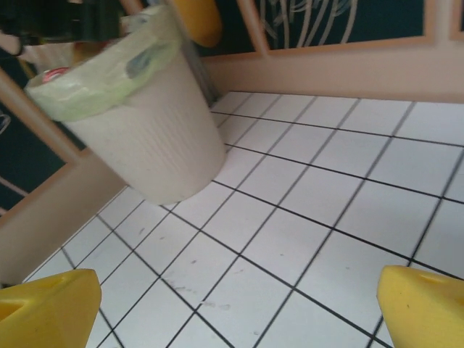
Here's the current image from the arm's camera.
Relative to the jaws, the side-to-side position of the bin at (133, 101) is 150 mm left.
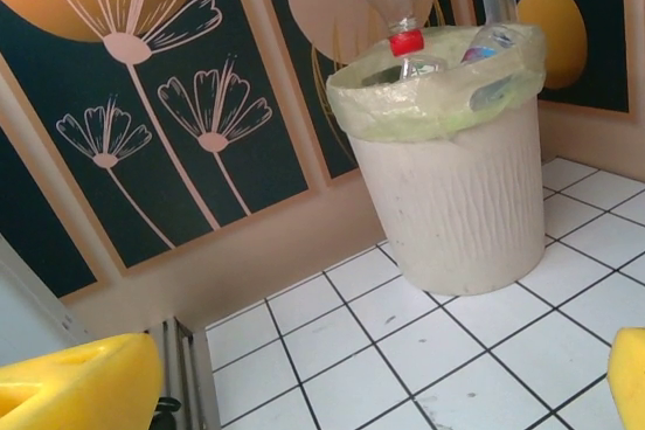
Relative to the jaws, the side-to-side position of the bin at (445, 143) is 74 mm right.
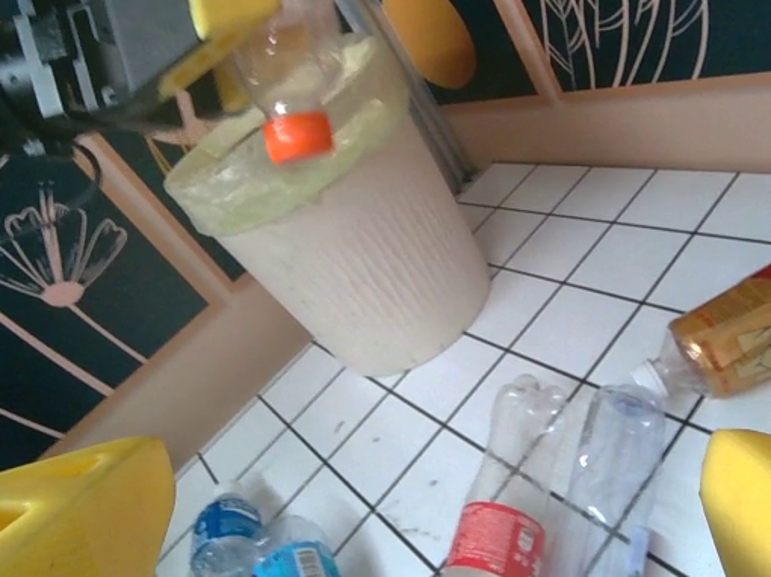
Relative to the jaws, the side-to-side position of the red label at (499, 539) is 48 mm right.
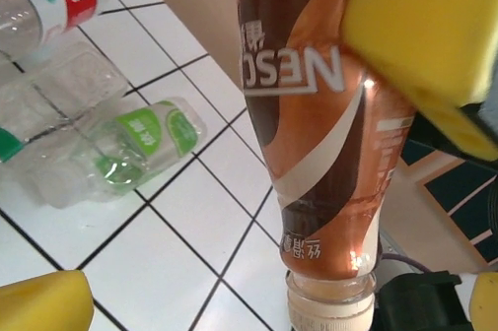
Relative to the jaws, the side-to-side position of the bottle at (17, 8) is 203 mm left.
